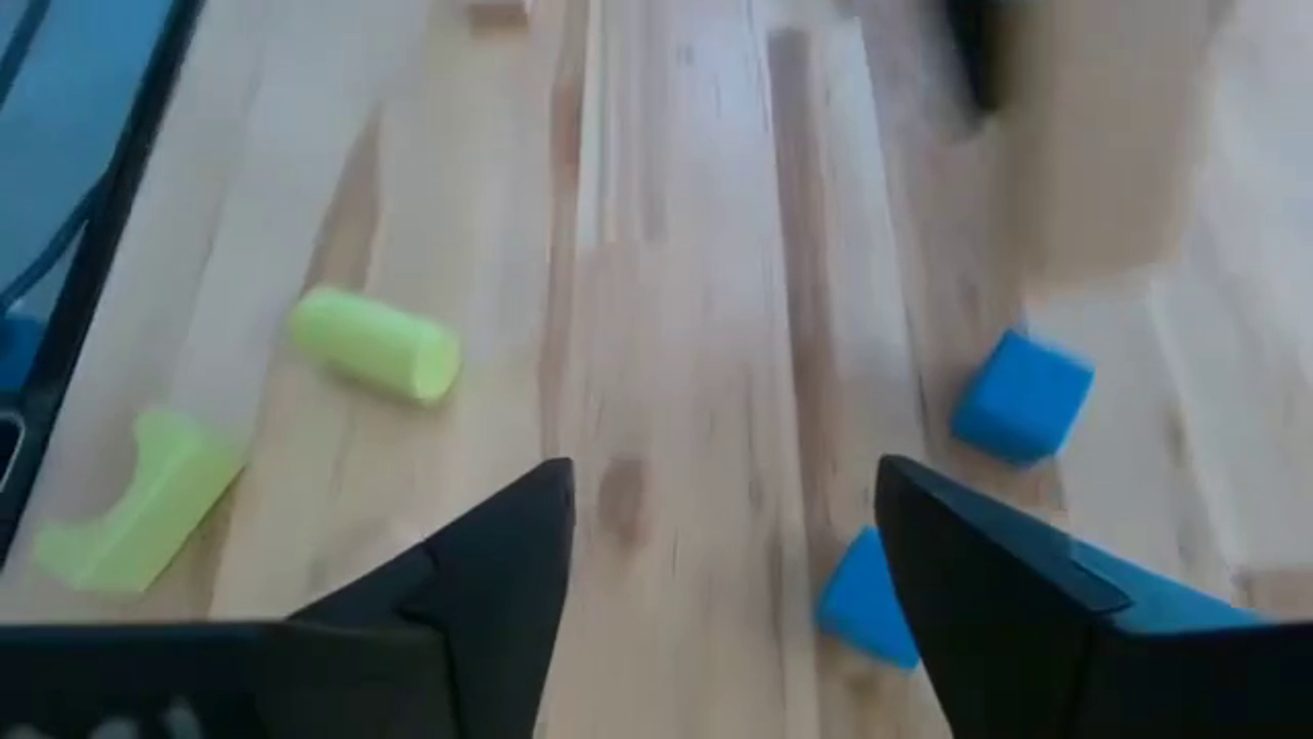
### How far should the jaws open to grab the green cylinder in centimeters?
3.1 centimeters.

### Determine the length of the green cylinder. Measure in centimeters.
6.8 centimeters.

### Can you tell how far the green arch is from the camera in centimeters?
23.2 centimeters.

